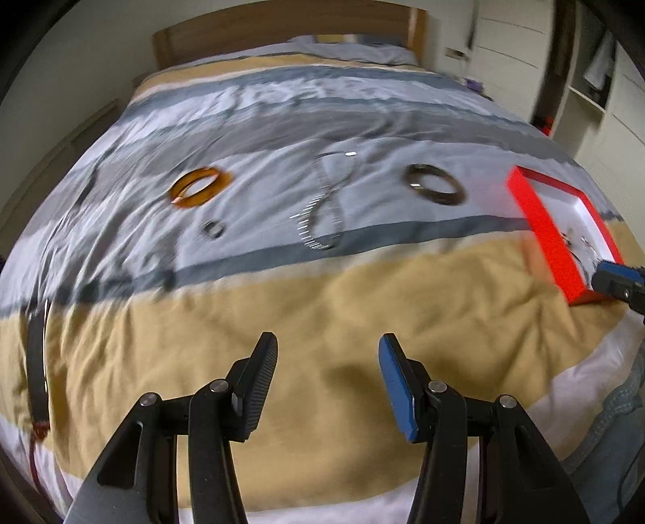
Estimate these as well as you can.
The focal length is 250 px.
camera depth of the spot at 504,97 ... 108.4 cm
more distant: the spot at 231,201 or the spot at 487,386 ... The spot at 231,201
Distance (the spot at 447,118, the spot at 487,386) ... 54.0 cm
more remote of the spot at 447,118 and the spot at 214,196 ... The spot at 447,118
